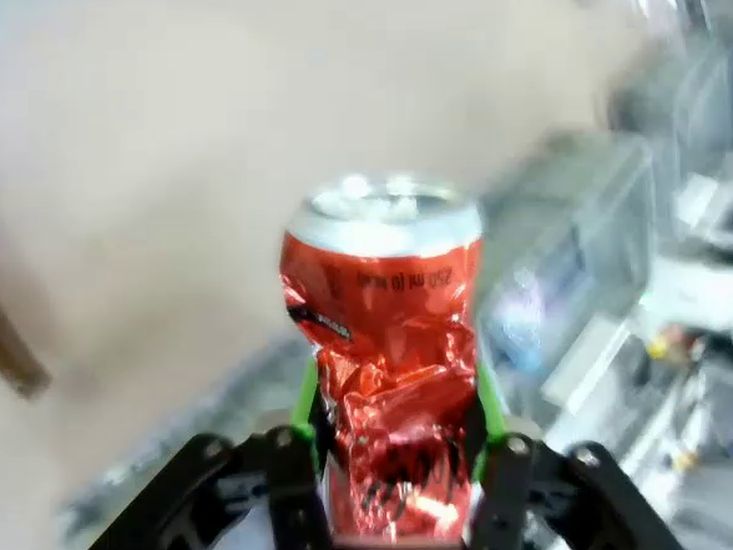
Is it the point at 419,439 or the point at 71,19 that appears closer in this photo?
the point at 419,439

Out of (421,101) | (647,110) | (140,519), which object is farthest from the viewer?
(647,110)

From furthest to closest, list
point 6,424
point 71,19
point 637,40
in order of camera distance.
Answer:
point 637,40, point 6,424, point 71,19

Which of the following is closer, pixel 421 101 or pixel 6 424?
pixel 6 424

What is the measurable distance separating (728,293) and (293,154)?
0.77 m

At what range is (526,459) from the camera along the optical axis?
0.320ft

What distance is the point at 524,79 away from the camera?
40.5 cm

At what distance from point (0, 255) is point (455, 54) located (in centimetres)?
38.8

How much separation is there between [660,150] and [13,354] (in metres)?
0.64

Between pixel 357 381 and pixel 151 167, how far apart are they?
22.1 centimetres

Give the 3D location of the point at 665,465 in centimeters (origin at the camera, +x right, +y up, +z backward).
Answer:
(85.3, -54.4, -101.1)

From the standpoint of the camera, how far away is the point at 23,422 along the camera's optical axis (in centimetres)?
25.0

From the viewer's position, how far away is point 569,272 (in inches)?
19.67

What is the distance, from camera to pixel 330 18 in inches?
11.75

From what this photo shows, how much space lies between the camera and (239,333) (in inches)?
12.83

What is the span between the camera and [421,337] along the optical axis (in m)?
0.12

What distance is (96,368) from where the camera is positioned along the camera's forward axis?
27.5cm

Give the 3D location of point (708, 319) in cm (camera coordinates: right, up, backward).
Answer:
(63.5, -8.3, -66.7)

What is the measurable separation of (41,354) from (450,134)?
0.37m

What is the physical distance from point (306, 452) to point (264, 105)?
255mm

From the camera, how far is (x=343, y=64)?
0.31m

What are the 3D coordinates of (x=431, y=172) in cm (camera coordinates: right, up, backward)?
(5.6, 8.7, -37.6)

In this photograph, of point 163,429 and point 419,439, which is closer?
point 419,439
